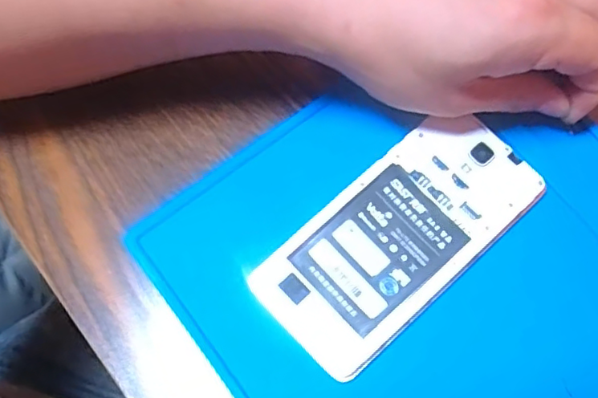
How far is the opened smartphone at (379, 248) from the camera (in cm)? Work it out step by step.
Edges: (292, 338), (499, 138)
Physical span across the view ≈ 14.1 cm
Span in pixels = √((499 - 292)² + (338 - 138)²) = 288 px
Focal length ≈ 560 px
Distance = focal length · physical span / span in pixels = 560 · 14.1 / 288 = 27.4 cm
